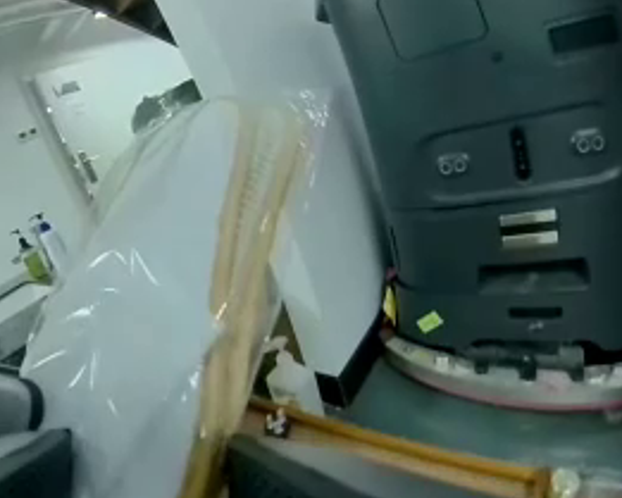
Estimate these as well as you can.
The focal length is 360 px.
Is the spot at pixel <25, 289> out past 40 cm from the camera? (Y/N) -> Y
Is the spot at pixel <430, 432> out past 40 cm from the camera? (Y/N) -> Y
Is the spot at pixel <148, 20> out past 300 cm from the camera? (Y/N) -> N
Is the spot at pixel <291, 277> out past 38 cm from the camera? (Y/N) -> Y
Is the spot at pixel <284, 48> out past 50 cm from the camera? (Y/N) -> Y
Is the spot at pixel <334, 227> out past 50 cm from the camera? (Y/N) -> Y
